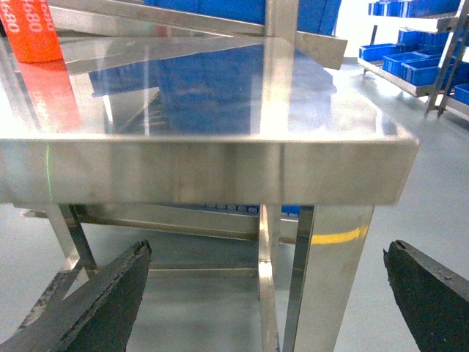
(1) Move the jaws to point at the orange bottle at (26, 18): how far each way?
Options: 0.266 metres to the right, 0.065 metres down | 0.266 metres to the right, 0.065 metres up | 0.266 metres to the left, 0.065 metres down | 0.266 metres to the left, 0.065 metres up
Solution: 0.266 metres to the left, 0.065 metres up
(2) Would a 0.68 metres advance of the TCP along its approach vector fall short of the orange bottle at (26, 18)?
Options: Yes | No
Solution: No
